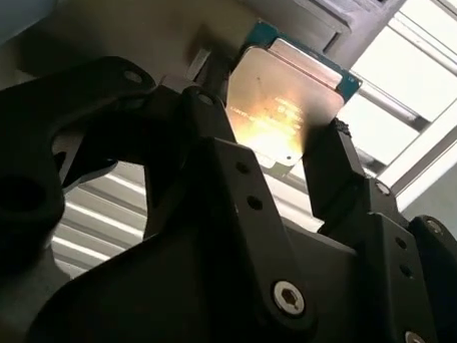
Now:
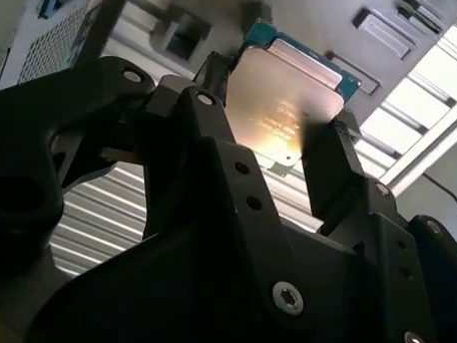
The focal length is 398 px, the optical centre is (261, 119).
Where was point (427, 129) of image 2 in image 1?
[385, 164]
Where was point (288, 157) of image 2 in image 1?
moved
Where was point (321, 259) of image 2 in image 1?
on the gripper
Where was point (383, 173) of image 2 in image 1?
hidden
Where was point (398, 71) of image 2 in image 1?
hidden
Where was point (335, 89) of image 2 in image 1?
moved
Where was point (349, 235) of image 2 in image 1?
on the gripper
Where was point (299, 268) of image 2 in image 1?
on the gripper
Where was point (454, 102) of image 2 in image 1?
[426, 123]
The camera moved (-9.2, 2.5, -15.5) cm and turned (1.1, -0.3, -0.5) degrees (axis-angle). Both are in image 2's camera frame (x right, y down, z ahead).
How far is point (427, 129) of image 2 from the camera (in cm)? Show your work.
Same point in image 1: (385, 164)
Lens distortion: small
With the camera's turn undone = (385, 164) rotated by (-1.1, 0.3, 0.5) degrees = (387, 173)
Shift in y = 173 - 129 = 44 px
Pixels from centre = 173 - 119 = 54 px
Depth = (focal length · move down - pixels from centre · move ahead) / shift = (398 · 2.5 - 54 · (-15.5)) / 44 = (995 - (-837)) / 44 = 1832 / 44 = 41.6 cm
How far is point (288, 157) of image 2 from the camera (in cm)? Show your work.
Same point in image 1: it moved, so can't triangulate
Depth by eye ≈ 15.5 cm
